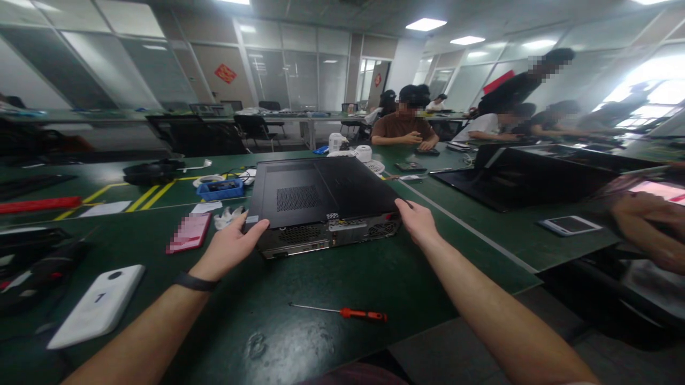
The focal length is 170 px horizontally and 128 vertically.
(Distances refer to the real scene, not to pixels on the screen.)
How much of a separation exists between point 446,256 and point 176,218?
30.14 inches

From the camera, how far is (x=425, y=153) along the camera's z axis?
124.2 centimetres

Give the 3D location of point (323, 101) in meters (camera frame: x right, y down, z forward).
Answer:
(-0.444, -4.931, 6.884)

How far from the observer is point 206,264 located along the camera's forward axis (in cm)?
25.3

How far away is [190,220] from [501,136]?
2.45 meters

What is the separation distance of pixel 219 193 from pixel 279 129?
4403 millimetres

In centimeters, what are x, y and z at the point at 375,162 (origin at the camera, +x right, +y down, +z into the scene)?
(20.7, -20.2, 86.0)

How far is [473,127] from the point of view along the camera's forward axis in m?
1.69

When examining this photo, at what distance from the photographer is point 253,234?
29.7 cm

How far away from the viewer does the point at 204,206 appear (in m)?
0.60

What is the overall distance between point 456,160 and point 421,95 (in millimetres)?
668

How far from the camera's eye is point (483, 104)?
1.88 m

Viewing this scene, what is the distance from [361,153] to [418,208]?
531 millimetres

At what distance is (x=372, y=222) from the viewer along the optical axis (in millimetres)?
406

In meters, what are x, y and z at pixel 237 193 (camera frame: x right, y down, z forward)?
(-0.372, 0.001, 0.651)

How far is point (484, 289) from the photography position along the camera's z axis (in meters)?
0.26

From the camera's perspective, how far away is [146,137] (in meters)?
2.04
